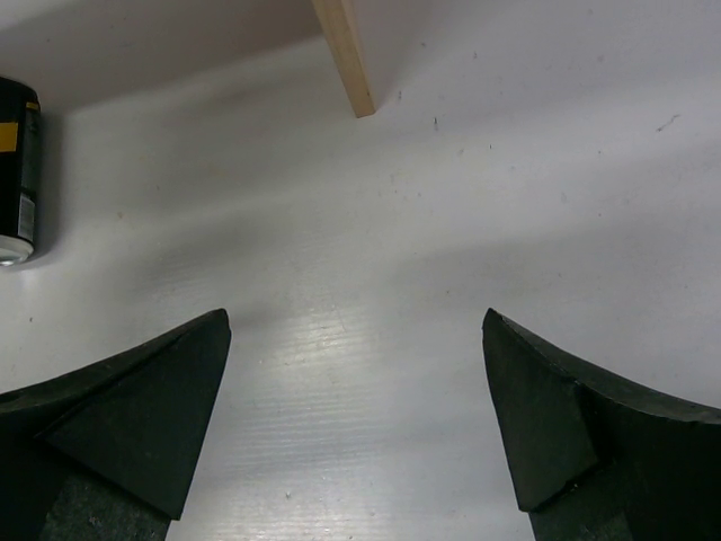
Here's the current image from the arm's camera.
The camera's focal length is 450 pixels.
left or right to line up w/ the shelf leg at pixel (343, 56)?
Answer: left
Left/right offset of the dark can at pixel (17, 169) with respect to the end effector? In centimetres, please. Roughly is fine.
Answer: left: 27 centimetres
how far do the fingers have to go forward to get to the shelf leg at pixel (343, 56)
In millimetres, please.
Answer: 189 millimetres
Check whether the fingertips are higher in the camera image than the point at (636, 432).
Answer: yes
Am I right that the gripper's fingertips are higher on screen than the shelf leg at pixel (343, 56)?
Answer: no
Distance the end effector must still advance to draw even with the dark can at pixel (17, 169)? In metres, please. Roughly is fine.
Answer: 0.19 metres
